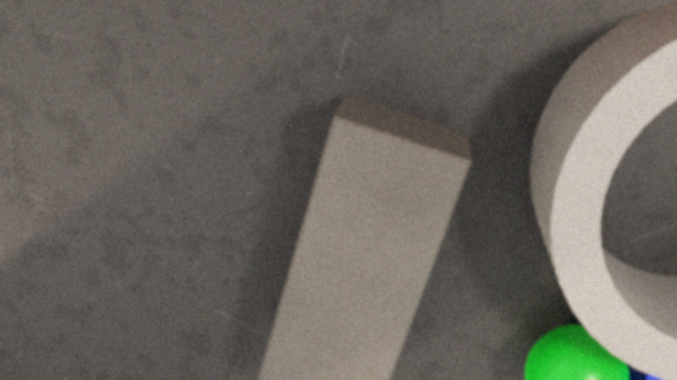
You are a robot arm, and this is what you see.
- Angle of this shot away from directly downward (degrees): 19
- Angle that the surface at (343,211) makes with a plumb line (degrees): 90
